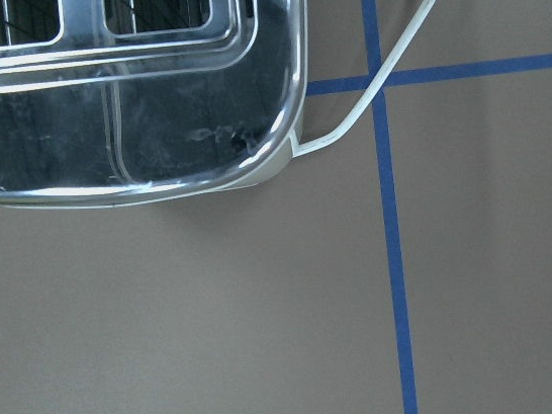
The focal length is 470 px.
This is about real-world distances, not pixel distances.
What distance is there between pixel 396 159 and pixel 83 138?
0.234 meters

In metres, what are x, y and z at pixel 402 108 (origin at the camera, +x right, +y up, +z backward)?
(0.092, 0.071, -0.337)

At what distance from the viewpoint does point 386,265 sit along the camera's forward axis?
0.344 m

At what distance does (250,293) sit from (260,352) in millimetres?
46

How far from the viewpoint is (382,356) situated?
349 mm

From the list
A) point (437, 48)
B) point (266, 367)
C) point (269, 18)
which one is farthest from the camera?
point (266, 367)

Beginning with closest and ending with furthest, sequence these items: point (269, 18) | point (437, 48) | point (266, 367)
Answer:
point (269, 18)
point (437, 48)
point (266, 367)

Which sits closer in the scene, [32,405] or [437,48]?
[437,48]

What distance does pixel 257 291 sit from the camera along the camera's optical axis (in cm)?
35.1

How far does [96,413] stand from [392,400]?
0.736 feet

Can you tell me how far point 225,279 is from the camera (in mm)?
352

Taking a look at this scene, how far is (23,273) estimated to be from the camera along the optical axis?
1.179 ft

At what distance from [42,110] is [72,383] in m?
0.270

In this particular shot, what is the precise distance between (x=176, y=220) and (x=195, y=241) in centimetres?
2.1

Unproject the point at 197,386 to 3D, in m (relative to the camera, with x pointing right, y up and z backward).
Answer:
(-0.059, -0.135, -0.358)

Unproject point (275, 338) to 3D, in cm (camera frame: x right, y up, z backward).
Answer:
(0.0, -9.8, -35.2)

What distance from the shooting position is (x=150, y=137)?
16.3 cm

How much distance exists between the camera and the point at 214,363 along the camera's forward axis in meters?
0.356

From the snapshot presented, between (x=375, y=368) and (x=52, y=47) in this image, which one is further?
(x=375, y=368)

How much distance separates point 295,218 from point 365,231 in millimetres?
52

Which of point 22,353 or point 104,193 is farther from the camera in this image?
point 22,353

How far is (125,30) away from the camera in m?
0.182

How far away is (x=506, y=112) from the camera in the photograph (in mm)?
333
